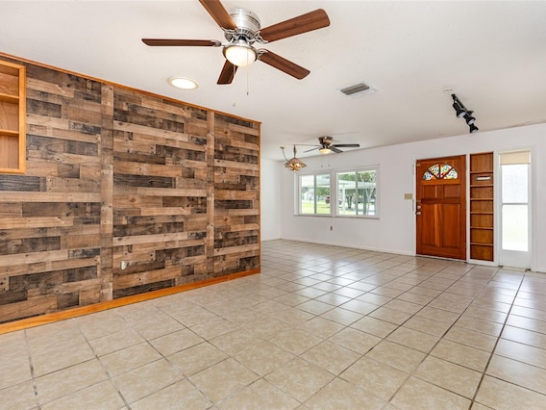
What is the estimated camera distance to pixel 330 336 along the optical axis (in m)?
2.48

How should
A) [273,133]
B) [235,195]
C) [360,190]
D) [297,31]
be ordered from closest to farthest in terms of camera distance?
[297,31], [235,195], [273,133], [360,190]

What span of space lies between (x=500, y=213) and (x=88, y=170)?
6.56 meters

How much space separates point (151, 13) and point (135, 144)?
5.65 feet

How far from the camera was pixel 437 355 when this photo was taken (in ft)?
7.01

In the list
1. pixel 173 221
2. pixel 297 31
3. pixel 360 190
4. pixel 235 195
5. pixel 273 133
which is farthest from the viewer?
pixel 360 190

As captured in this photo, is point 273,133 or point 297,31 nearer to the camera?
point 297,31

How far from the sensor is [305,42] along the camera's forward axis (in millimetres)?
2341

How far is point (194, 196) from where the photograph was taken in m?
3.94

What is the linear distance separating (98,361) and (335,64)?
3.27m

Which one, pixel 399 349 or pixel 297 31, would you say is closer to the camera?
pixel 297 31

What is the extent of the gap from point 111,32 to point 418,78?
2.97 metres

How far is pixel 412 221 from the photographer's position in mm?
6105

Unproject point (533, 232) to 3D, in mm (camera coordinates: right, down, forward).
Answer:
(4539, 474, 4602)

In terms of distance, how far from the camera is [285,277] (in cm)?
448

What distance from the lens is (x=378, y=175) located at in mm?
6719

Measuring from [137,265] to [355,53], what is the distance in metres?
3.33

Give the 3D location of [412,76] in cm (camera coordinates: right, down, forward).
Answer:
(151, -138, 291)

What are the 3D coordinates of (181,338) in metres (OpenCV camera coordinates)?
(-0.81, 1.19, 2.50)

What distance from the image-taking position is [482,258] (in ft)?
17.2

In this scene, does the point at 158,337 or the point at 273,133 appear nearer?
the point at 158,337

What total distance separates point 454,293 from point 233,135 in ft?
12.8

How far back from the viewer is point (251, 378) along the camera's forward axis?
1911mm
